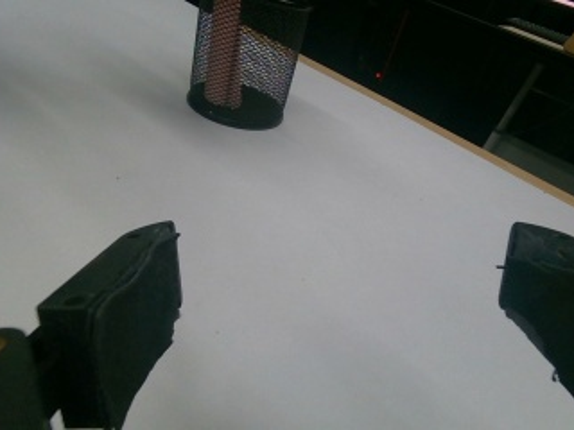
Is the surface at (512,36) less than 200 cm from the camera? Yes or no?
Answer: yes
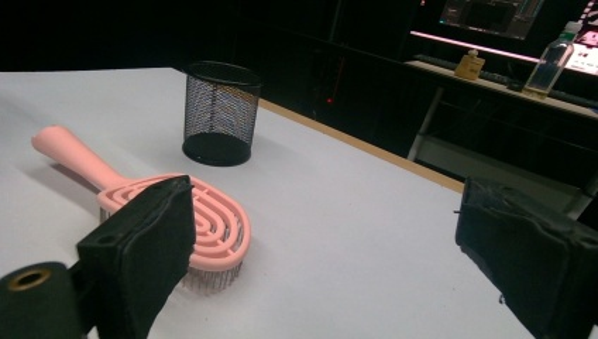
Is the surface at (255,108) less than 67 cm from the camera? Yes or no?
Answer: yes
